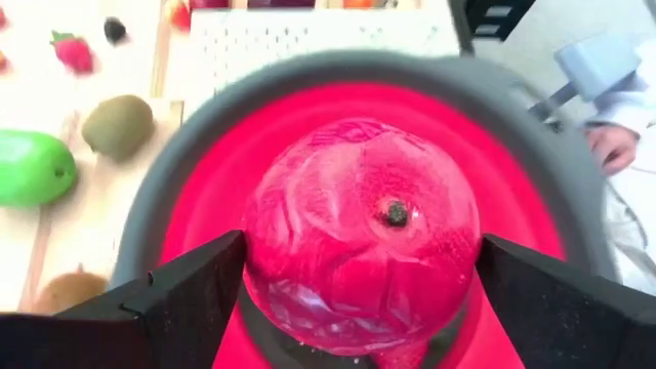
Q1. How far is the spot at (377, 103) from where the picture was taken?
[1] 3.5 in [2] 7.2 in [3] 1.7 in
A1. 2

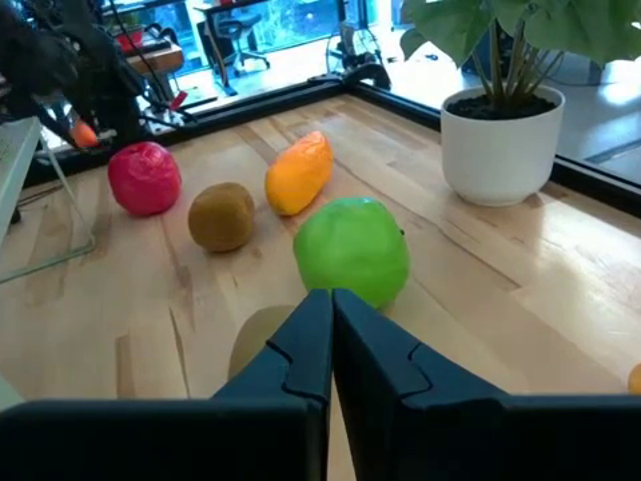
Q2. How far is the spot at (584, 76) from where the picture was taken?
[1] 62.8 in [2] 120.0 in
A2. 2

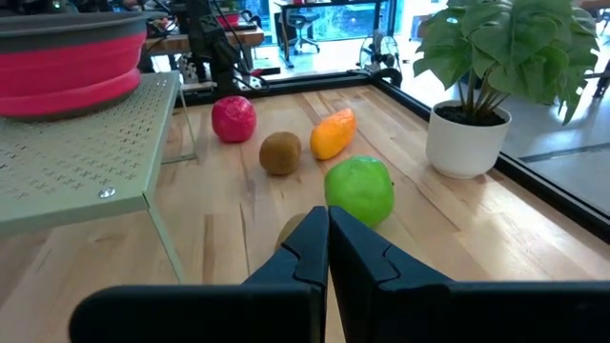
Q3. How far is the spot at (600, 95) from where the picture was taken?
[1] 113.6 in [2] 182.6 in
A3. 1

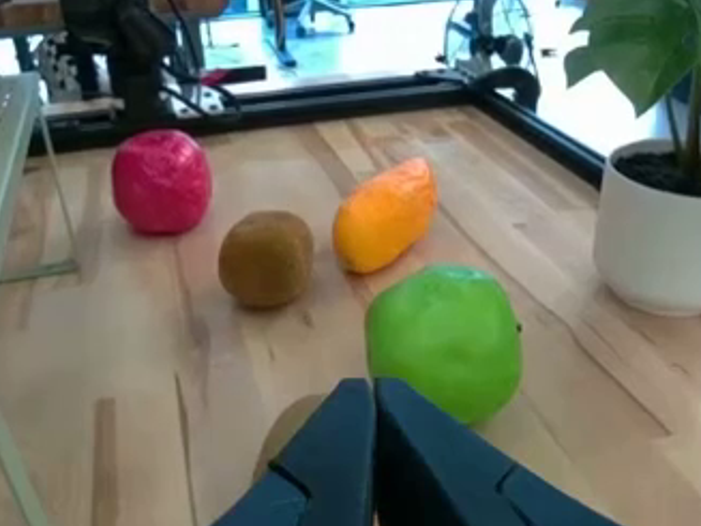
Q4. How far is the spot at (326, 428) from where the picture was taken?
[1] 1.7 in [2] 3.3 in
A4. 2

